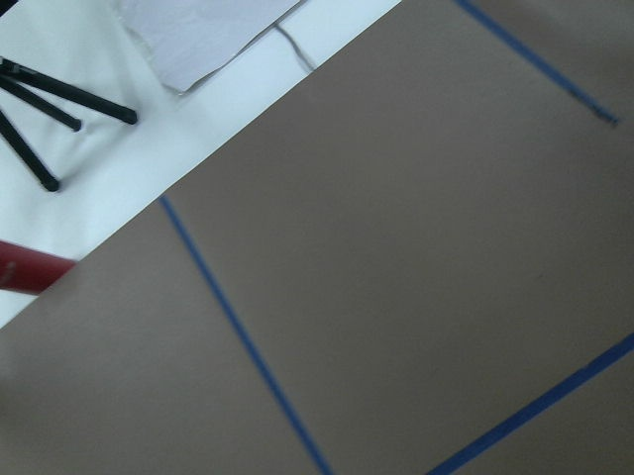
Tell me the distance between the camera and the surface at [333, 343]. Report lengths in centimetres. Roughly is fine. around 44 cm
Is the surface at [111, 43] nearer than 30 cm to the camera or not? True or false? false
how far is it the surface at [333, 343] to the surface at [180, 332]
Report lengths in centimetres. Roughly is fine. around 17 cm
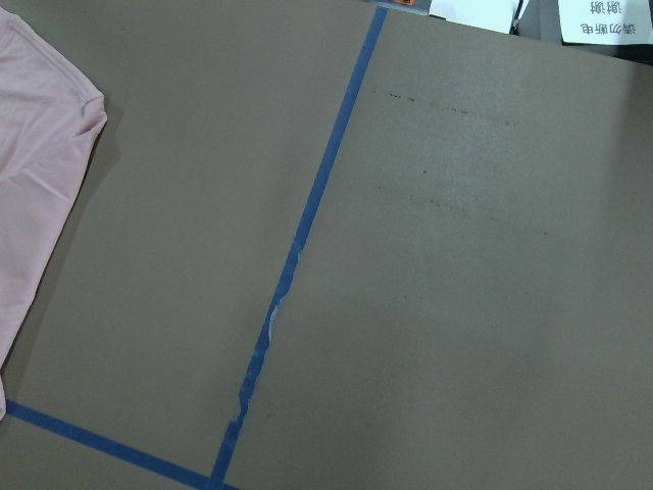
Tell me the distance between the camera and the surface at [39, 391]. Report lengths in centimetres. Roughly is fine. around 35 cm
Is the surface at [634, 290] nearer than 20 cm to the camera or not? True or false? false
how far is it the surface at [375, 313] to the surface at [149, 233]
Report lengths in centimetres. Roughly is fine. around 19 cm
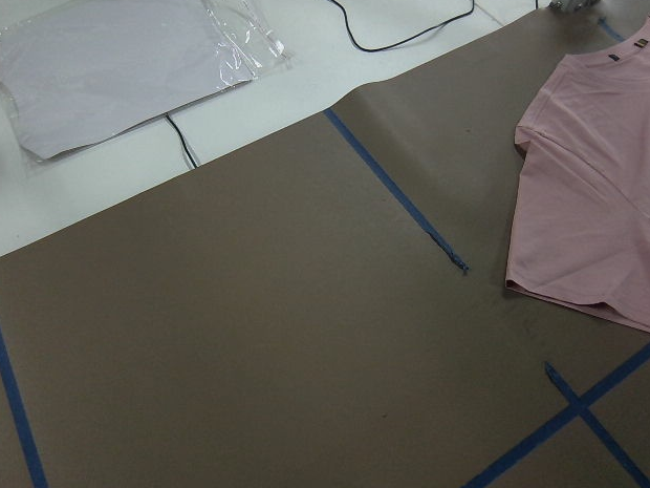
Tell me the distance between the camera and the surface at [434, 143]. Report lengths in centimetres. Roughly is fine. around 55 cm
Is the surface at [438, 365] nearer than 90 cm to the camera or not? True or false? true
how far is it the surface at [437, 182] to the surface at [434, 143]
Report lengths in centimetres. Roughly is fine. around 5 cm
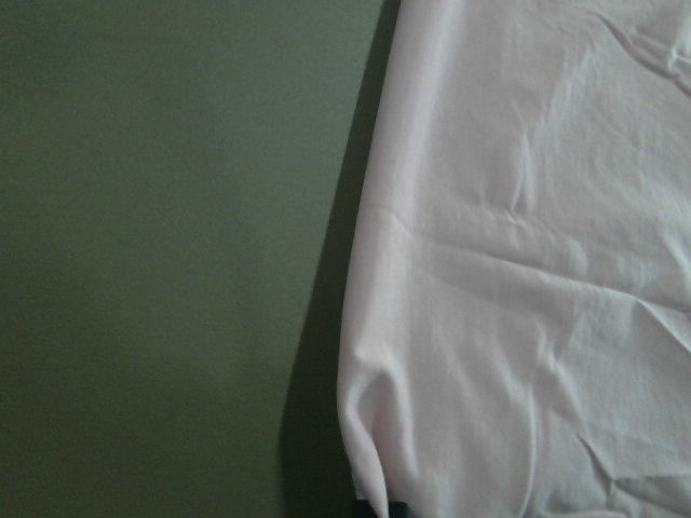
Tell me the distance between the camera and the surface at [273, 502]. Report lengths in centimetres. Roughly is fine. around 16 cm
Is the surface at [414, 240] nearer than 8 cm to the camera or not? True or false? false
how far is it the surface at [414, 240] to the surface at [16, 319]
Report lengths in centimetres. Roughly is fine. around 13 cm
